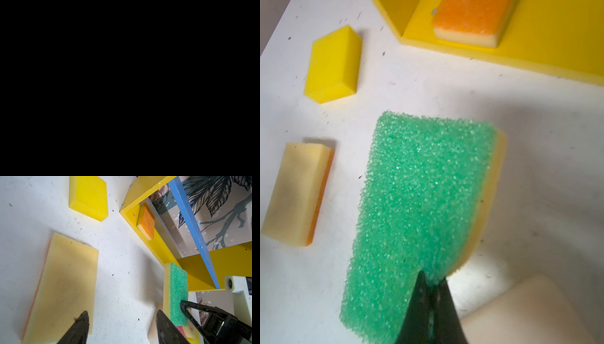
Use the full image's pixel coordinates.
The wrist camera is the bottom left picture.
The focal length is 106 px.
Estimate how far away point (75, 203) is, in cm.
17.7
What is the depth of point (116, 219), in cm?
27.9
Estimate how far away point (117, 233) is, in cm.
26.8
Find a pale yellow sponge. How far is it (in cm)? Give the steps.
Location: (66, 286)
Endpoints: (36, 289), (93, 305)
Size in pixels = √((93 − 36)² + (305 − 289)²) = 59 px
True size ≈ 7.3 cm
Depth = focal length × true size / size in pixels = 106 × 7.3 / 59 = 13.1 cm
